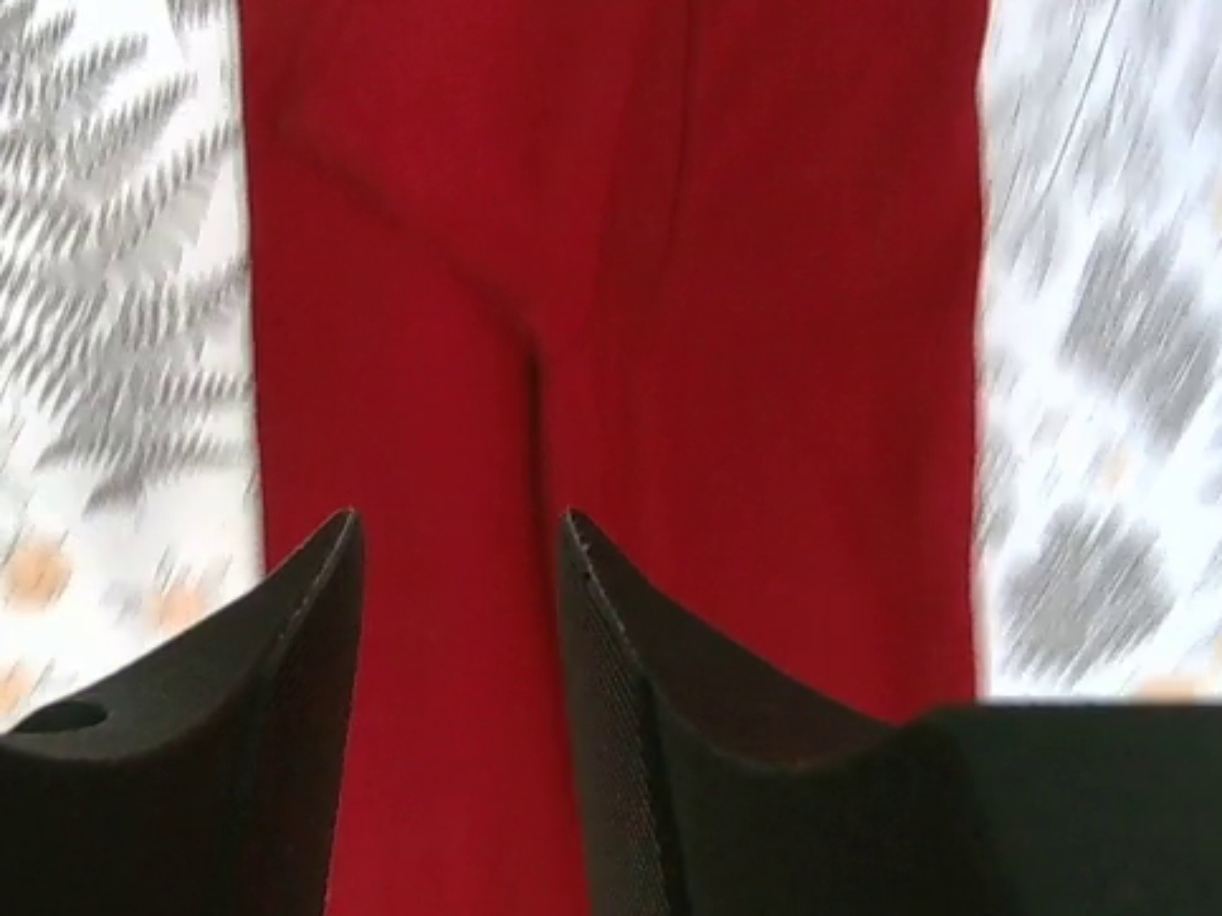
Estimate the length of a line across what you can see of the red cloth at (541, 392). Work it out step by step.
Real size ≈ 22.4 cm
Endpoints: (259, 392), (972, 392)
Apparent size = 972 - 259 = 713 px
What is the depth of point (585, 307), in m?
0.30
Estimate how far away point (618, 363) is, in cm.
30.0
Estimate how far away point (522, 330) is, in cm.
29.6
